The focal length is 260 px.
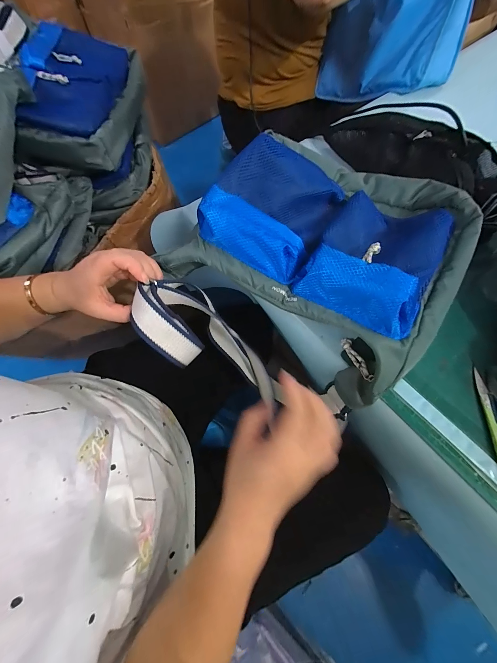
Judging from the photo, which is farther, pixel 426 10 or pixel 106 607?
pixel 426 10

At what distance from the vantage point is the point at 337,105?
66.2 cm

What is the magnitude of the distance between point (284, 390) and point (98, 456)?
0.194m

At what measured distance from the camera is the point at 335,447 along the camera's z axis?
0.254 meters

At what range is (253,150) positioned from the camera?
1.034ft

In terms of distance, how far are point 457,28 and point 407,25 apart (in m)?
0.090

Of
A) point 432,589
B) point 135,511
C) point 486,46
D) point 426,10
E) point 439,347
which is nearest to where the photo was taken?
point 135,511

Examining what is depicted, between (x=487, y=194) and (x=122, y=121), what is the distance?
0.664m

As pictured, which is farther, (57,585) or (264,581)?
(264,581)

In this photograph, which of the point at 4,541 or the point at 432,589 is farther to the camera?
the point at 432,589

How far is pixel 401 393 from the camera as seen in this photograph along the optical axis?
0.994 ft

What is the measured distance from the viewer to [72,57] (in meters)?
0.526

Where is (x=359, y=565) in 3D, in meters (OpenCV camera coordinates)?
(0.383, 0.800, 0.904)

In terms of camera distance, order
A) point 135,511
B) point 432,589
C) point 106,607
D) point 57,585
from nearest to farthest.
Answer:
point 57,585
point 106,607
point 135,511
point 432,589

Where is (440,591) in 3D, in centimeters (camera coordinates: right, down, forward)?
(65.5, 88.0, 89.6)

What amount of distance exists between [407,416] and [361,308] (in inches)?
5.37

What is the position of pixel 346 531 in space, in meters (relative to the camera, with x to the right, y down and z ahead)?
(0.152, 0.307, 0.405)

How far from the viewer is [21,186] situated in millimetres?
459

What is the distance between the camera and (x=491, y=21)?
2.494ft

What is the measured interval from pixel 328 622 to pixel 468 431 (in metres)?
0.970

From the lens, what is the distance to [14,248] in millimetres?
447

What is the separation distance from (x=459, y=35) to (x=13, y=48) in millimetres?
865

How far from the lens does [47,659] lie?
159 millimetres
